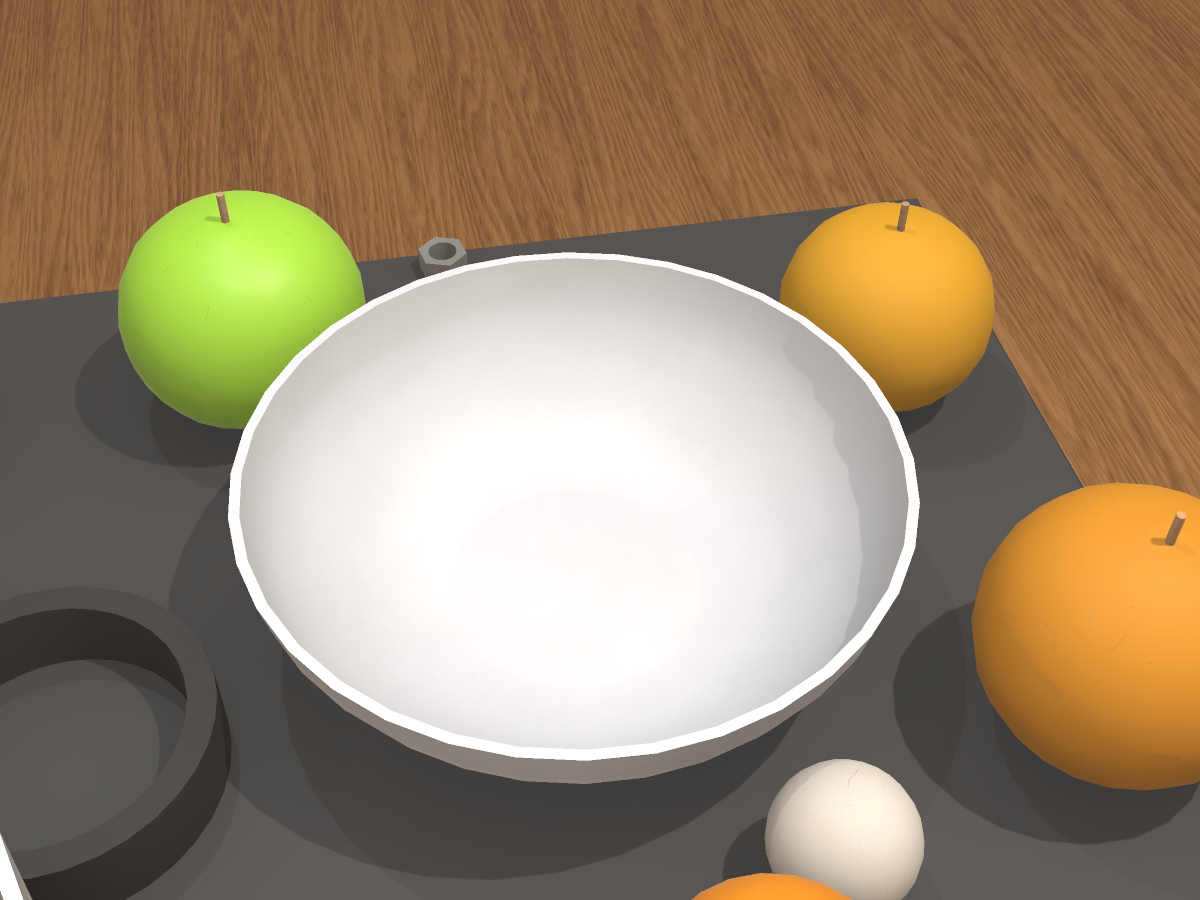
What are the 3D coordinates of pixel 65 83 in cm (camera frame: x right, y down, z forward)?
(-69.0, -47.3, 192.8)

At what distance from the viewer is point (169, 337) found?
457 mm

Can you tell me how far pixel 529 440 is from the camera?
19.30 inches

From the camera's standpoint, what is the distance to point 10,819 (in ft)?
1.317

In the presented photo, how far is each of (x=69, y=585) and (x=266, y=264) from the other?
115 millimetres

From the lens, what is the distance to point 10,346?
533mm

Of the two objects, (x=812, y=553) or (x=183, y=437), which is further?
(x=183, y=437)

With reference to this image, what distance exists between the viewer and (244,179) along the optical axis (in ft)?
5.865

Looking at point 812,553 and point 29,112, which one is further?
point 29,112

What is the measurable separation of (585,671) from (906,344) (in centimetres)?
14.5

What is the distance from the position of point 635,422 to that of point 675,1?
171.7cm

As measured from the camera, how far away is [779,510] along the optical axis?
46.3cm

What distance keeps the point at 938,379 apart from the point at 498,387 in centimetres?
14.3

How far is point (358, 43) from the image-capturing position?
6.576 feet

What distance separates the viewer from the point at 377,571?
17.71 inches

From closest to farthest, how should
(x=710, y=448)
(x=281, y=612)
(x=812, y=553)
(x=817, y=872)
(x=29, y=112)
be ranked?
(x=817, y=872) < (x=281, y=612) < (x=812, y=553) < (x=710, y=448) < (x=29, y=112)

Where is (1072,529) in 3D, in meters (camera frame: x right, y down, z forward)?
(0.122, 0.020, 0.384)
